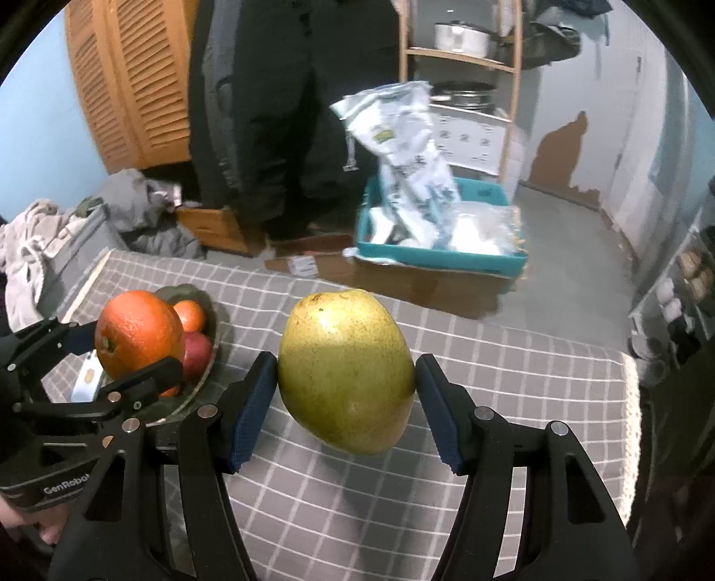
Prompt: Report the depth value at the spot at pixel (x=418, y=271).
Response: Somewhere near 53.3 centimeters.

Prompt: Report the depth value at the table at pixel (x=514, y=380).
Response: Somewhere near 30.8 centimeters.

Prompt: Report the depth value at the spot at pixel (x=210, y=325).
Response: Somewhere near 38.9 centimeters.

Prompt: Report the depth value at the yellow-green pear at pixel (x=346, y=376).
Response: Somewhere near 9.6 centimeters.

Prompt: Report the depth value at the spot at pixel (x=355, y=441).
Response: Somewhere near 10.1 centimeters.

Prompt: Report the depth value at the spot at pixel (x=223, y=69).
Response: Somewhere near 40.3 centimeters.

